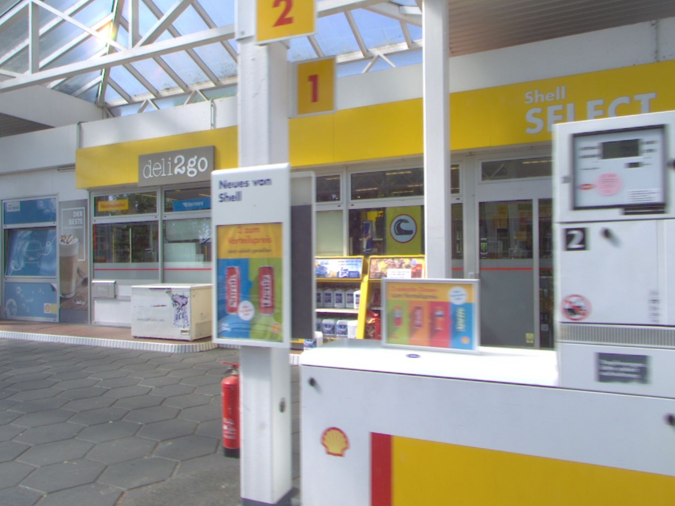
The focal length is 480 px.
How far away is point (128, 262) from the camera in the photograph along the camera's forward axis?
32.4 feet

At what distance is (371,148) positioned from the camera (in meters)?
7.44

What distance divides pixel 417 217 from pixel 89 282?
723 centimetres

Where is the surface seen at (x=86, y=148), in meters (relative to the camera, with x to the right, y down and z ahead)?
(-5.23, -2.10, 9.97)

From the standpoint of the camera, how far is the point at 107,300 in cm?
1018

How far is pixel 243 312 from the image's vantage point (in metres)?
8.72

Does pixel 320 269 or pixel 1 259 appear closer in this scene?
pixel 320 269

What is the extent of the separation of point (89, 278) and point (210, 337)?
145 inches

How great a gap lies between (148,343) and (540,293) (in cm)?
623

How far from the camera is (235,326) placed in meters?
8.84

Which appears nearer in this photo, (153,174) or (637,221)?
(637,221)

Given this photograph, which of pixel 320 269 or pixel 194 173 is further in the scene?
pixel 194 173

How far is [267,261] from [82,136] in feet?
31.6

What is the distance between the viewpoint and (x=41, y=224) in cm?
1099

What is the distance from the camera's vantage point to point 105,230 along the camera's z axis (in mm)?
11201

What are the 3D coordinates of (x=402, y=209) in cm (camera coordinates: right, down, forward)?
(105, -67, 774)

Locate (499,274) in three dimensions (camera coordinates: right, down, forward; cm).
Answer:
(235, 29, 699)

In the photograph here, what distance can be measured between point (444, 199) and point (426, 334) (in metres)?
1.74

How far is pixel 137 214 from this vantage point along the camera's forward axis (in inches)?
385

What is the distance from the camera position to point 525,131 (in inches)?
258

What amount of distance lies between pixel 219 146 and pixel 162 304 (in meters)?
2.88

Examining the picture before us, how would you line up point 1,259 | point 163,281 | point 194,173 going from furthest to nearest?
point 1,259, point 163,281, point 194,173

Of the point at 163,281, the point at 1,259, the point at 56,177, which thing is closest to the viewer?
the point at 163,281
